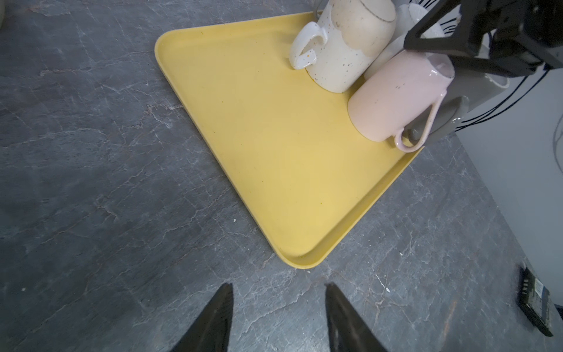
On which side of the mug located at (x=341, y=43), left or right as the camera sees it, should a brace go so it doesn't tip when the gripper pulls it sideways?
left

Would a small move of the gripper to the camera's right take it farther from the mug?
no

